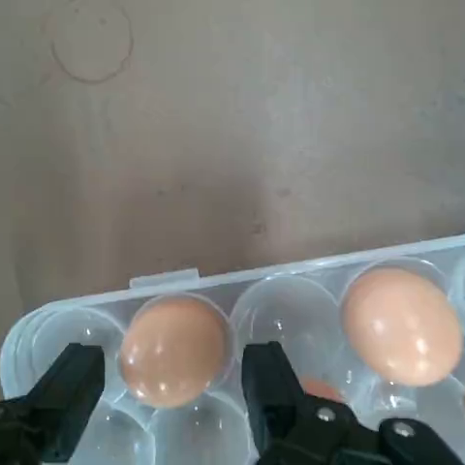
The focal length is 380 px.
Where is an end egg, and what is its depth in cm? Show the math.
Position in the image: (172, 349)
Opposite edges: (173, 297), (173, 406)
Size in the image = 406 - 297 = 109 px
Real size ≈ 4.2 cm
Distance = focal length × real size / size in the image = 380 × 4.2 / 109 = 14.6 cm
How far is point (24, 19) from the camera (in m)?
0.189
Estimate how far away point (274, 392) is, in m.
0.102
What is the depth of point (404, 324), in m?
0.139
